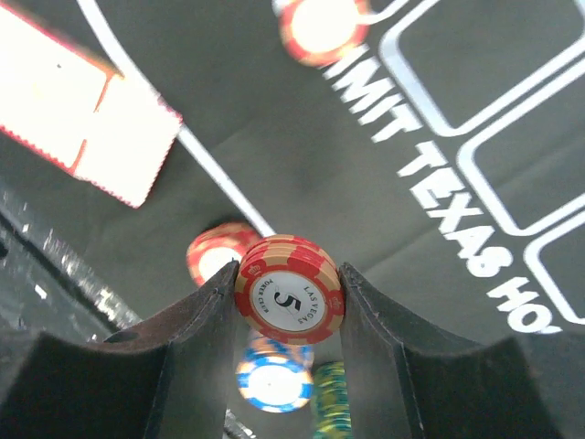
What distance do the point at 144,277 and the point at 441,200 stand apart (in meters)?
0.217

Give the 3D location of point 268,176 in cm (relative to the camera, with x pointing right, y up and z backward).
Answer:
(-1.6, 3.1, -23.3)

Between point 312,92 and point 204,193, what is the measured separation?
96 mm

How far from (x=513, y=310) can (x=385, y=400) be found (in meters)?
0.212

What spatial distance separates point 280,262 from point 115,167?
156mm

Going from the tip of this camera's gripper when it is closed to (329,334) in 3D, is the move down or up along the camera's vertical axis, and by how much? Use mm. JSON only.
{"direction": "down", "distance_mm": 20}

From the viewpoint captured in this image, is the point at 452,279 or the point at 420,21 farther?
the point at 452,279

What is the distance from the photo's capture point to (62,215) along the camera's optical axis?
26.0 centimetres

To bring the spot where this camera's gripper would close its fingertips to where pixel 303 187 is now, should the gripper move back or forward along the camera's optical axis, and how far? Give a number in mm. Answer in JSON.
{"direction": "forward", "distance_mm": 84}

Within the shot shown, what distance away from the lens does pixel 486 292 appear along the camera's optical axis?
0.240 m

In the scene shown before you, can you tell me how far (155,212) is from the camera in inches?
9.89

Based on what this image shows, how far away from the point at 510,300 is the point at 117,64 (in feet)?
0.980

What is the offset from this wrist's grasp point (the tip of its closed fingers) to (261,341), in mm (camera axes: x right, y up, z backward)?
(-17, -50, -63)

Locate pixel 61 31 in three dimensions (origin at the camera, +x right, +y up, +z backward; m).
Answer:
(-0.143, 0.118, -0.219)

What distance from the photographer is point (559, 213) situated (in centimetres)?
21.8

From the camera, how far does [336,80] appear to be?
210 mm

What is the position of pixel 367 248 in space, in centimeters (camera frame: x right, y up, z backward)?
(5.0, -1.7, -24.1)

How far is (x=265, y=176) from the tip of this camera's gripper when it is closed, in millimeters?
99

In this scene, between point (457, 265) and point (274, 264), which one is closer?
point (274, 264)

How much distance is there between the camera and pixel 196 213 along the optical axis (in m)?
0.247

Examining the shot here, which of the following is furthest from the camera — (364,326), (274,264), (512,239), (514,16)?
(512,239)

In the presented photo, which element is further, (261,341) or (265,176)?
(265,176)

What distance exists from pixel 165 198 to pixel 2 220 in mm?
147

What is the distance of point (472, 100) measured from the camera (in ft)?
0.670

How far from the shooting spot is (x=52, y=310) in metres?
0.295

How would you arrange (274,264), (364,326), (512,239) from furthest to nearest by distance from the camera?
(512,239), (274,264), (364,326)

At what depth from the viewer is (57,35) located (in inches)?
8.34
